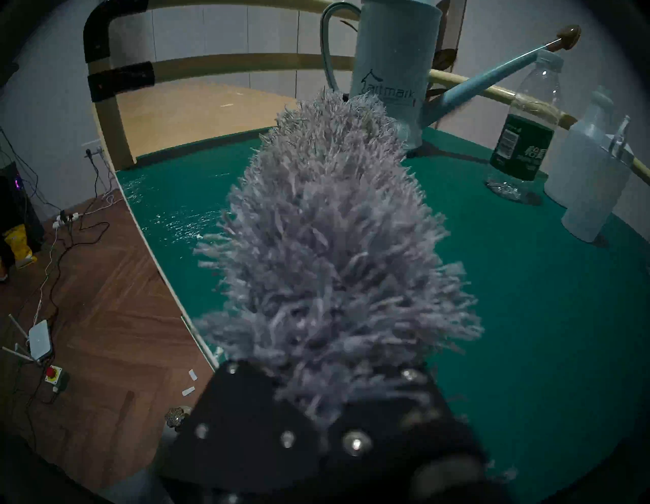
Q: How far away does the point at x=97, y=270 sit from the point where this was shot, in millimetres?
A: 1154mm
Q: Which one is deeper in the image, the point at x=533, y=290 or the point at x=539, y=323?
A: the point at x=533, y=290
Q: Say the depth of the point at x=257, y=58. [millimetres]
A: 335mm
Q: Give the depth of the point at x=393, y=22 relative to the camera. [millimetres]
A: 257mm
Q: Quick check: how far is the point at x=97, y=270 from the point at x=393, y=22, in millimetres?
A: 1615mm
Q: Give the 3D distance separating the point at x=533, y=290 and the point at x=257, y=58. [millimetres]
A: 446mm
